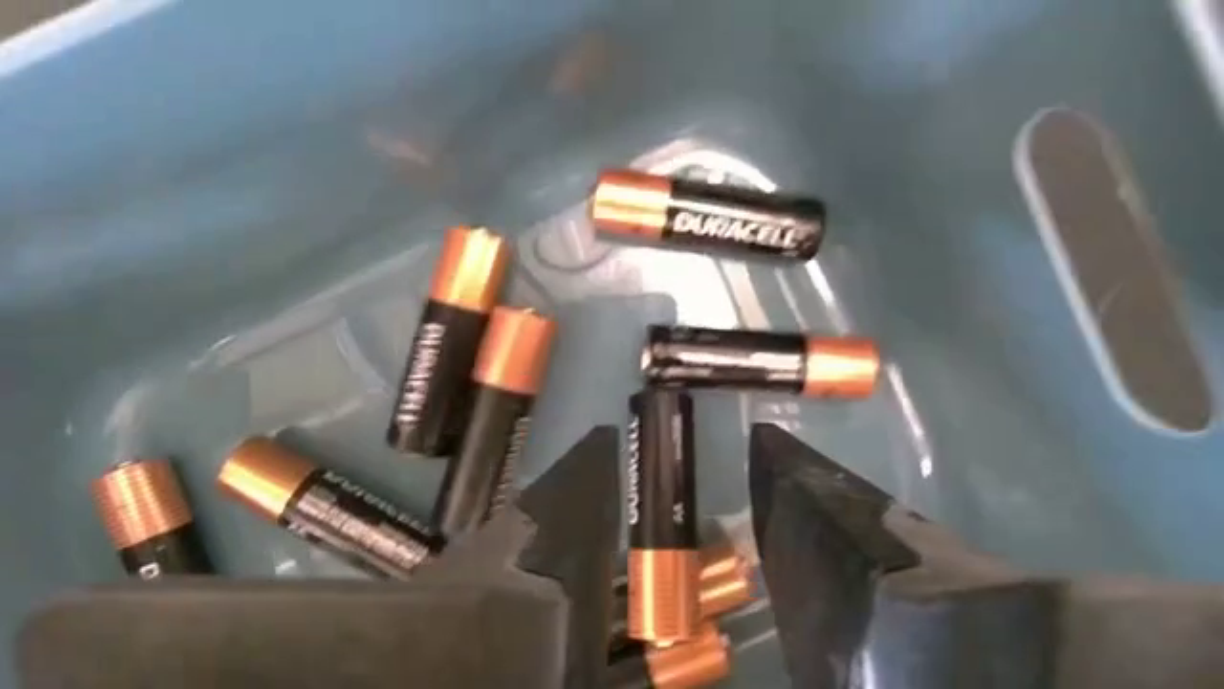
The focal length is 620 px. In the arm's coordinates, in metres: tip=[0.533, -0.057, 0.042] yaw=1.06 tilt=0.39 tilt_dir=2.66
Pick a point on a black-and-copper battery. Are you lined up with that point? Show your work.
Black-and-copper battery: pixel (656, 515)
Going straight down, the gripper lands at: (672, 446)
Offset right in the image ≈ -0.003 m
Offset up in the image ≈ -0.013 m
Image right, in the arm's axes = (cos(yaw), sin(yaw)) = (cos(1.06), sin(1.06)) = (0.489, 0.872)
Image up, in the arm's axes = (-sin(yaw), cos(yaw)) = (-0.872, 0.489)
Move = offset right × image right + offset up × image up = -0.003 × (0.489, 0.872) + (-0.013) × (-0.872, 0.489) = (0.010, -0.009) m
Goal = tip + move = (0.533, -0.057) + (0.010, -0.009) = (0.543, -0.066) m
Distance to move = √(0.010² + (-0.009)²) = 0.013 m
Lined up (within 0.02 m)? 0.013 < 0.02, so yes
